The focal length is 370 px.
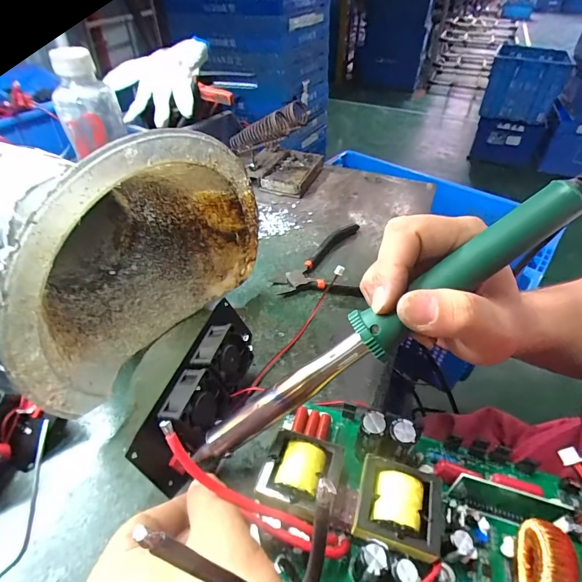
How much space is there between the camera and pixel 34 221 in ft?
0.60

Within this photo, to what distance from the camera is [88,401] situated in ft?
0.86

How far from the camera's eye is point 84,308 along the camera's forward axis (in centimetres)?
32.6

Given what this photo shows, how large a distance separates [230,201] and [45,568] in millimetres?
277

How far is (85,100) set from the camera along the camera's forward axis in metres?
0.42

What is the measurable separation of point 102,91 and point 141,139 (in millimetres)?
305

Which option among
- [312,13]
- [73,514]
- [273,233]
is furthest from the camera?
[312,13]

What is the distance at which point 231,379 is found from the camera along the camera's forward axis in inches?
11.19

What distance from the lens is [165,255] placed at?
0.37 meters

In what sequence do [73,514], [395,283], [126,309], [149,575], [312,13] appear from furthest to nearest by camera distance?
1. [312,13]
2. [126,309]
3. [73,514]
4. [395,283]
5. [149,575]

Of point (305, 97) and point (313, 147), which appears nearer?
point (305, 97)

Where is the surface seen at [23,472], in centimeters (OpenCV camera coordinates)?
(-18.8, 12.8, 26.0)

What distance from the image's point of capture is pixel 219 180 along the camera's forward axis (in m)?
0.29

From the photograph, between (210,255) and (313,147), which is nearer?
(210,255)

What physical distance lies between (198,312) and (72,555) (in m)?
0.21

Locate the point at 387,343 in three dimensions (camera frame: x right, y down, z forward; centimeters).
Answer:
(5.2, 2.8, 19.9)

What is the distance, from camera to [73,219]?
0.20m

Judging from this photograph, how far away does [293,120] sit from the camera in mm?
560

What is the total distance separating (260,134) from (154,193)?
245mm

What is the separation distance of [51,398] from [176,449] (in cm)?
10.9

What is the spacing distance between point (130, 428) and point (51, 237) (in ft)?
0.53

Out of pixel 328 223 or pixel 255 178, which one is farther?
pixel 255 178

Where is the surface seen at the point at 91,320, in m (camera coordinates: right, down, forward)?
(-0.173, 0.025, 0.321)
